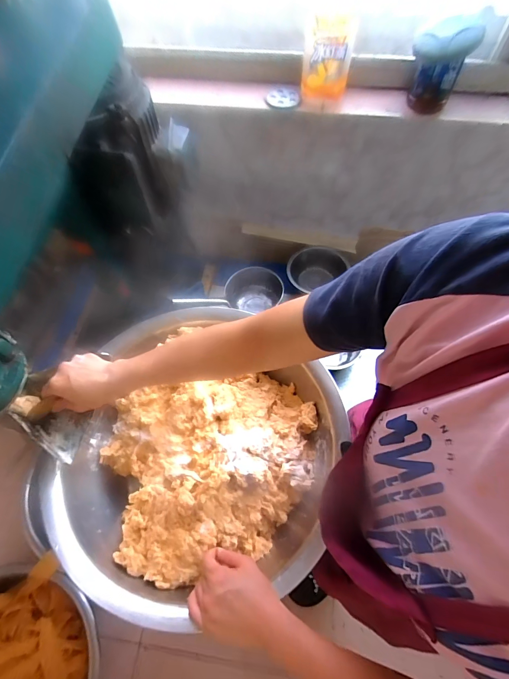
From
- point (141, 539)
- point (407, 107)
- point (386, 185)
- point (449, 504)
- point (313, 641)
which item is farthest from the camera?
point (386, 185)

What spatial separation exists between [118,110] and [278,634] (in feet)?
2.586

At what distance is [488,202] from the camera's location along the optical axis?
0.852 metres

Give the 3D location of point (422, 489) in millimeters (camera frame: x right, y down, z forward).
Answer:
(120, 107, 244)

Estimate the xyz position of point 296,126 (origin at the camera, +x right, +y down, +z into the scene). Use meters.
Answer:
(0.098, -0.493, 0.789)

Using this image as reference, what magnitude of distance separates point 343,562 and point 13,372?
19.41 inches

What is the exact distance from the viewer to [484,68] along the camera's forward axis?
0.748 m

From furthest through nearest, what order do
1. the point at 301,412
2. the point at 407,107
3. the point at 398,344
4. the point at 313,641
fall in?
the point at 407,107
the point at 301,412
the point at 313,641
the point at 398,344

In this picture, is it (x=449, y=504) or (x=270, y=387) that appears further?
(x=270, y=387)

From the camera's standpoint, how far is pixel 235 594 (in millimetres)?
401

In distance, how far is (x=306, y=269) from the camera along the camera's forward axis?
1.039m

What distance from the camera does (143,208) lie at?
642mm

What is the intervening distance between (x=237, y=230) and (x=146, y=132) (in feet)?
1.360

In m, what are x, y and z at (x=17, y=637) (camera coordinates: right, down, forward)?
(-0.653, 0.823, 0.943)

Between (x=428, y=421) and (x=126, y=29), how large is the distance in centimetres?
125.6

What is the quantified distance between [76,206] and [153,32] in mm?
642

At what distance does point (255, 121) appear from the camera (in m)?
0.766

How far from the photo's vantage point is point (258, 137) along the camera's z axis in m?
0.807

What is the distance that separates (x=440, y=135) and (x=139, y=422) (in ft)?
2.928

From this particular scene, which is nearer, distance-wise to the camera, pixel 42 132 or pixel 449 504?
pixel 449 504

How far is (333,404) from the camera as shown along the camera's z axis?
551 millimetres

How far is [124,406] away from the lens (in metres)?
0.600

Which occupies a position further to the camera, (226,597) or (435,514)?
(226,597)
